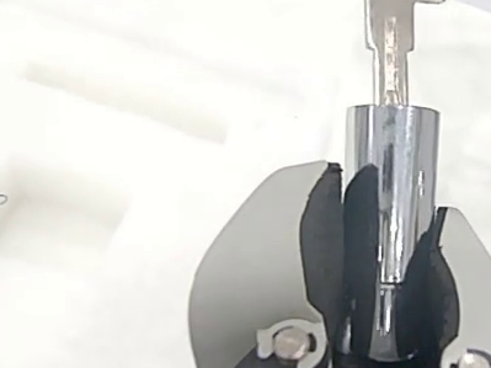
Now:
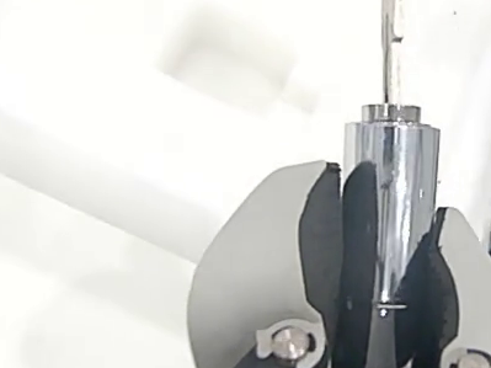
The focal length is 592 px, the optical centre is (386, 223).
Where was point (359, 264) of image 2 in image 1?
moved
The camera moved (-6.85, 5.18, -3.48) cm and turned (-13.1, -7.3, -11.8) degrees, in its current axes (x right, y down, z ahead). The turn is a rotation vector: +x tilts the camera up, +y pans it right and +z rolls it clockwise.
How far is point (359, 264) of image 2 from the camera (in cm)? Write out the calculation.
Match in image 1: it moved, so can't triangulate
Depth by eye ≈ 11.1 cm
